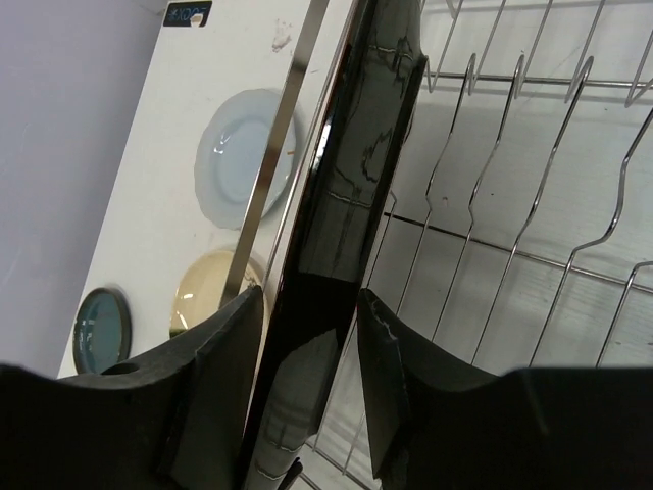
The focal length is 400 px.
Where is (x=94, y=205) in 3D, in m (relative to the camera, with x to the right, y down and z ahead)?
(-0.376, -0.073, 0.641)

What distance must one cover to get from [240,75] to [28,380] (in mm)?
483

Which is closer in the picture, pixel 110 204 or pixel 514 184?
pixel 514 184

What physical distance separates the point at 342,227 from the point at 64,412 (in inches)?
3.57

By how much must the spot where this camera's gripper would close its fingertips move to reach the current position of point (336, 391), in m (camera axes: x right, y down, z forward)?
(0.014, 0.102, 0.187)

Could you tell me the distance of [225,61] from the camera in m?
0.479

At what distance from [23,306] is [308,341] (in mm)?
678

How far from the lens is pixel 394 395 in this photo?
7.3cm

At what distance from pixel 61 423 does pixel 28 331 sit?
752 mm

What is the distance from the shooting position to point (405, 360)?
80 mm

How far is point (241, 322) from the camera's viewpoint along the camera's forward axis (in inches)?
4.27

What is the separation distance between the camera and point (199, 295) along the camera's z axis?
45.2 centimetres

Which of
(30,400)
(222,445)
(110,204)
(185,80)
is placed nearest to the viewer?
(30,400)

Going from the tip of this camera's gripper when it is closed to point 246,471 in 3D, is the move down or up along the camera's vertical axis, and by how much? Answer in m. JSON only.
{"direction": "down", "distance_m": 0.049}

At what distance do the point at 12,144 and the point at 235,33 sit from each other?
1.127ft

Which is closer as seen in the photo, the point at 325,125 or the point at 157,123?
the point at 325,125

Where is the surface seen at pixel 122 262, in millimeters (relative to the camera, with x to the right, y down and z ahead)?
(-289, 17, 563)

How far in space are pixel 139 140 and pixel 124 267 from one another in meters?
0.186

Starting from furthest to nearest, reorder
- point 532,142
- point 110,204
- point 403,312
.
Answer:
point 110,204 → point 403,312 → point 532,142

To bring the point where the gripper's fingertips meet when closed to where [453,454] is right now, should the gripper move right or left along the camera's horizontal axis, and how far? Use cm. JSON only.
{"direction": "right", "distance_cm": 2.3}

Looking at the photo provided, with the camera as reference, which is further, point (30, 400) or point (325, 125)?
point (325, 125)

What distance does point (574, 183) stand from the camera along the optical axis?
253 mm

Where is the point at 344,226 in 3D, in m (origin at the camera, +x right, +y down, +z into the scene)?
(0.005, -0.008, 0.121)

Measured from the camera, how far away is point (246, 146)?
1.402 feet

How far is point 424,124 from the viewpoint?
318 mm

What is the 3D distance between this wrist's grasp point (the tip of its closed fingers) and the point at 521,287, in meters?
0.178

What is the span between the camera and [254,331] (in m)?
0.122
